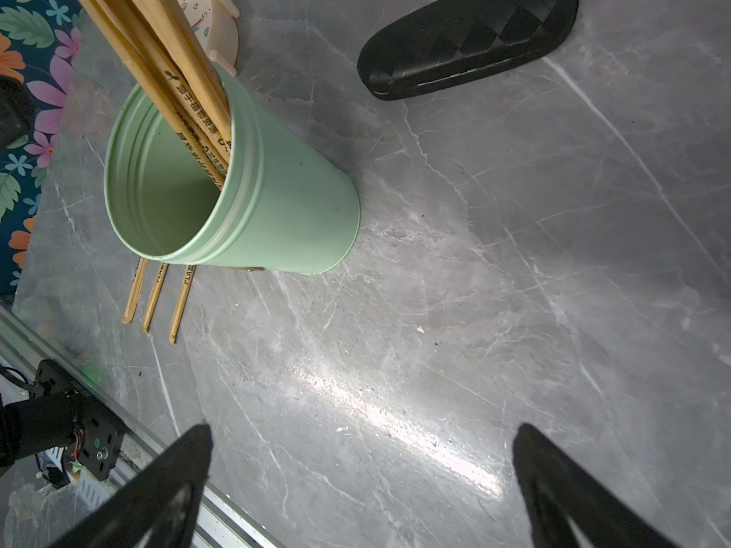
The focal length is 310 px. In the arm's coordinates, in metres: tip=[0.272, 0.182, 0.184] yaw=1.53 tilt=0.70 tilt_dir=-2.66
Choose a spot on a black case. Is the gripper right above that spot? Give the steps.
Black case: at (456, 42)
Going straight down, the gripper lands at: (434, 360)
Offset right in the image: about 0.028 m
Offset up in the image: about 0.223 m
Image right, in the arm's axes = (cos(yaw), sin(yaw)) = (cos(1.53), sin(1.53)) = (0.041, 0.999)
Image up, in the arm's axes = (-sin(yaw), cos(yaw)) = (-0.999, 0.041)
Move = offset right * image right + offset up * image up = 0.028 * (0.041, 0.999) + 0.223 * (-0.999, 0.041) = (-0.222, 0.037) m
New position = tip + move = (0.272, 0.182) + (-0.222, 0.037) = (0.050, 0.219) m
Length of the move = sqrt((-0.222)^2 + 0.037^2) = 0.225 m
Lined up (within 0.02 m)? 0.225 >= 0.02, so no
